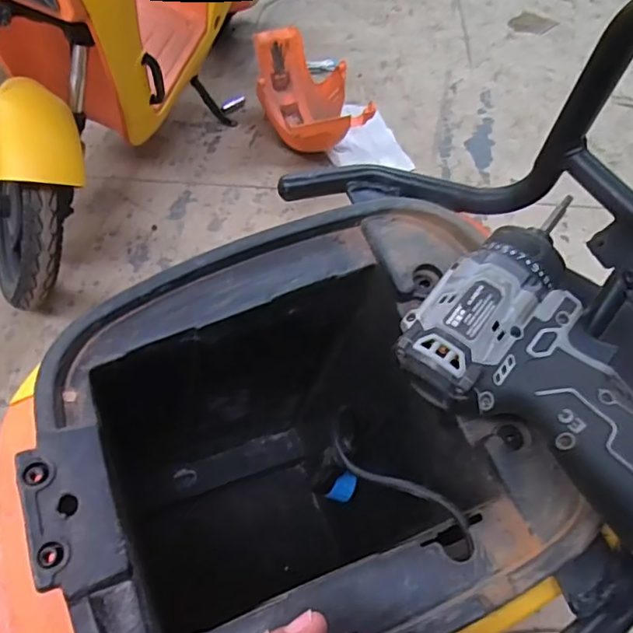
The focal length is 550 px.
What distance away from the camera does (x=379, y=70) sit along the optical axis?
6.054ft

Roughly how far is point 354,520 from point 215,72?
163.1cm

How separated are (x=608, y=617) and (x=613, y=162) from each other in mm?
1695

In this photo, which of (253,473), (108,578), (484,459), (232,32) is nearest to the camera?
(108,578)

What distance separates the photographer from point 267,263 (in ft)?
1.217

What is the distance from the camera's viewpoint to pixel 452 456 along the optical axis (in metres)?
0.336

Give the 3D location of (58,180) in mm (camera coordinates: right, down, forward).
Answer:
(-437, -230, 938)

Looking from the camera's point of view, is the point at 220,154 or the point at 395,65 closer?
the point at 220,154

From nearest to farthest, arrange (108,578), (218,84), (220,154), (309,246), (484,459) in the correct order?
(108,578)
(484,459)
(309,246)
(220,154)
(218,84)

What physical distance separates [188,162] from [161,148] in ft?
0.355

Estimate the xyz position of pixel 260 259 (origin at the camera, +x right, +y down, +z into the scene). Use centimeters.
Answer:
(-3.8, -3.9, 37.3)

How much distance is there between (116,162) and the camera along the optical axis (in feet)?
4.965

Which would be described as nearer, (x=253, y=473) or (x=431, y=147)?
(x=253, y=473)

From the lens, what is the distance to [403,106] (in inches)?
67.12

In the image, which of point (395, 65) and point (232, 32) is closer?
point (395, 65)

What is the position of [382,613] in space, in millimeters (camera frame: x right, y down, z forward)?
(33, 149, 276)

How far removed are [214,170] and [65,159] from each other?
21.31 inches

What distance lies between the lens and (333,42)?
1.977 m

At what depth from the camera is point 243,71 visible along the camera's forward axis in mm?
1824

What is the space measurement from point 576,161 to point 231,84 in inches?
65.17

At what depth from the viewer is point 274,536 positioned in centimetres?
58.4

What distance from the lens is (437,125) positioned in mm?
1623

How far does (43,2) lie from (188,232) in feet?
1.811
